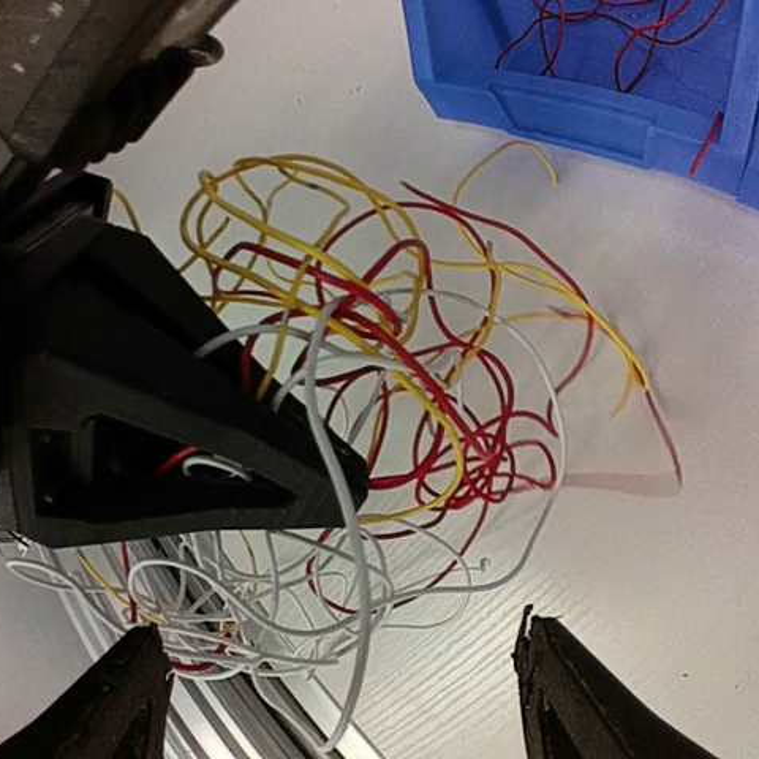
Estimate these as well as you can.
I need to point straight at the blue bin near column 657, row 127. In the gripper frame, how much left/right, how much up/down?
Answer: It's 12.3 cm to the right and 10.0 cm up in the gripper's frame.
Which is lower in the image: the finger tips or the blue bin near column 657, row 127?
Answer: In the image, the finger tips appear lower than the blue bin near column 657, row 127.
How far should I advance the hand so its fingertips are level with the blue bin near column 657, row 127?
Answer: About 13.5 cm.
